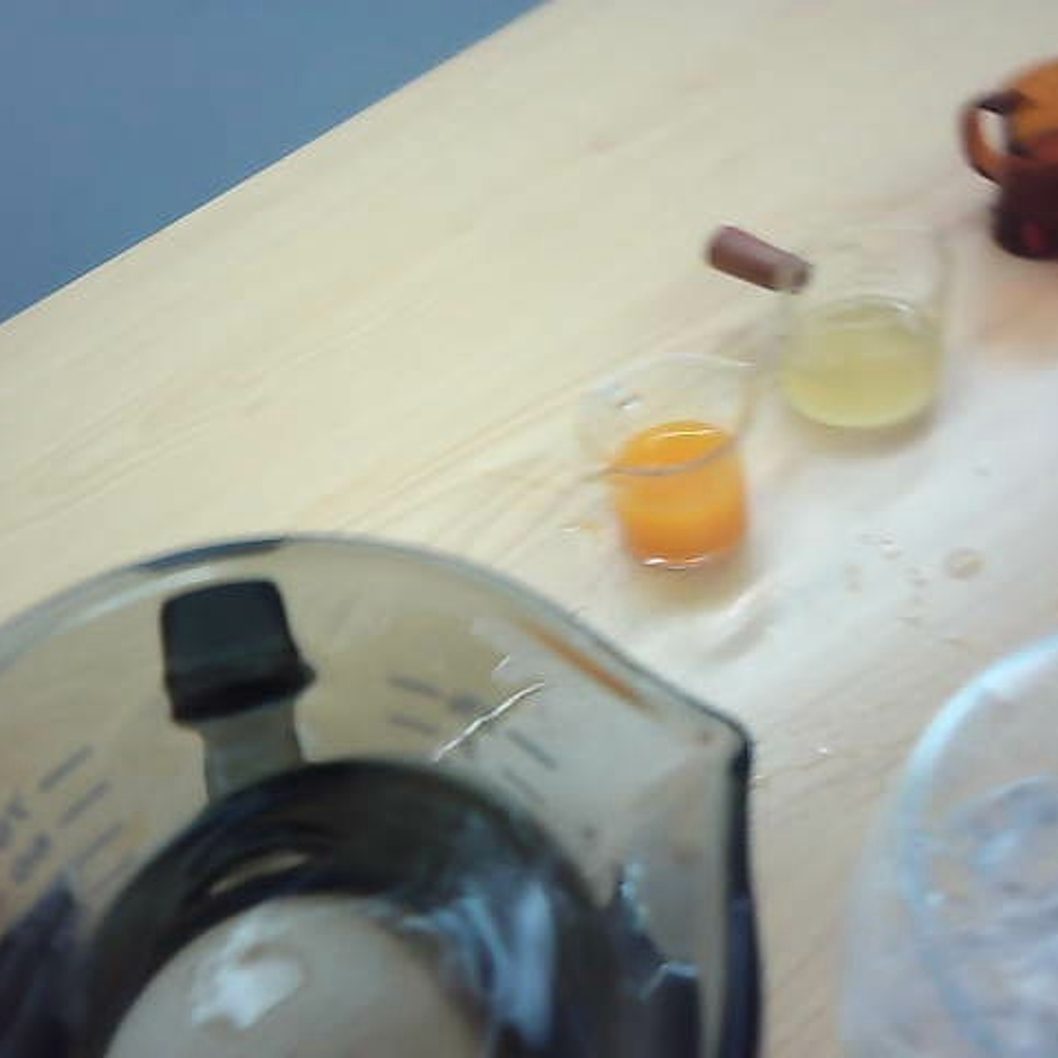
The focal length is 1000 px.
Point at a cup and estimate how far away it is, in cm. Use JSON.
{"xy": [664, 424], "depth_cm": 38.2}
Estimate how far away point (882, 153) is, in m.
0.504
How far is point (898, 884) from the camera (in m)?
0.290
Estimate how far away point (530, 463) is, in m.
0.442
